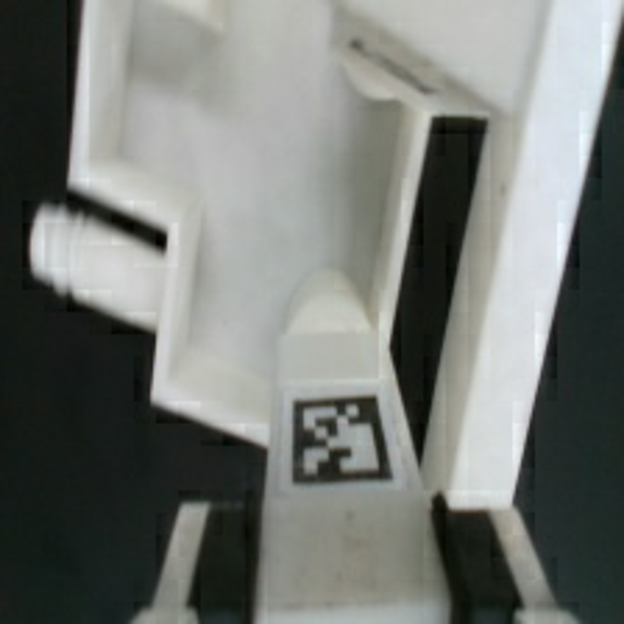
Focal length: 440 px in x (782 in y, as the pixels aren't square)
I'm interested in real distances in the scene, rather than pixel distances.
Operator: Pixel (597, 388) from pixel (525, 522), distance?
Robot: 4 cm.
Operator: Compute the depth of pixel (561, 168) in camera coordinates.
Robot: 12 cm.
Operator: How far into the scene is pixel (15, 238), counting from the camera?
Robot: 16 cm.
Operator: If you measured straight from pixel (15, 238) to pixel (193, 199) with a ruler, what would you get?
Robot: 7 cm.
Operator: How far does pixel (525, 522) lie from the point of view of this shot?
Robot: 17 cm.
